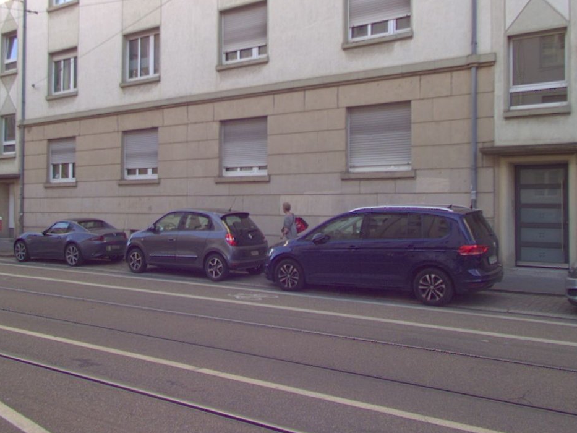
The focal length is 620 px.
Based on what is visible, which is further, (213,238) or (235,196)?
(235,196)

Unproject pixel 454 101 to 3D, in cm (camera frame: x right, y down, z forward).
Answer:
(373, -256, 1445)

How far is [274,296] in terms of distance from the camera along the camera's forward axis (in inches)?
447

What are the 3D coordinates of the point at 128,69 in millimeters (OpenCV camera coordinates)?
(-5428, -4853, 20385)

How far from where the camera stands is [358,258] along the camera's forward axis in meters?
11.3

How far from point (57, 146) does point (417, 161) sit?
45.2 ft

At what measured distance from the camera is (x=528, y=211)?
1420 centimetres

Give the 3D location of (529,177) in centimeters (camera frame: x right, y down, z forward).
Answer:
(521, -85, 1421)

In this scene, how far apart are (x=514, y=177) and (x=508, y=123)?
1.15 m

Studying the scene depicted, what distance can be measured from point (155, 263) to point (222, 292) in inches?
130

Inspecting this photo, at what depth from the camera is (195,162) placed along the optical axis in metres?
18.5

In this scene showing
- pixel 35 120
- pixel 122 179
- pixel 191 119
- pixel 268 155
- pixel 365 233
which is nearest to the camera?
pixel 365 233

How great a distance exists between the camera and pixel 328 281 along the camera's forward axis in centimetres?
1171

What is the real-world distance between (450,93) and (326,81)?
317cm

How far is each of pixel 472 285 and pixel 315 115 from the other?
7268 mm

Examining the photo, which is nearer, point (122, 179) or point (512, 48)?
point (512, 48)

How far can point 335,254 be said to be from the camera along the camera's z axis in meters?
11.6

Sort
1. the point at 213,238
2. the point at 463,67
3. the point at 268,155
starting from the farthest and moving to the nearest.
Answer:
the point at 268,155 > the point at 463,67 > the point at 213,238

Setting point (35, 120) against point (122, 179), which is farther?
point (35, 120)

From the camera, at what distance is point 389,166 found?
15.5 metres

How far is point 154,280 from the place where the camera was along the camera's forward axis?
1372 cm

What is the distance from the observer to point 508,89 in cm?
1391

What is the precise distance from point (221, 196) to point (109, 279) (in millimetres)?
5250
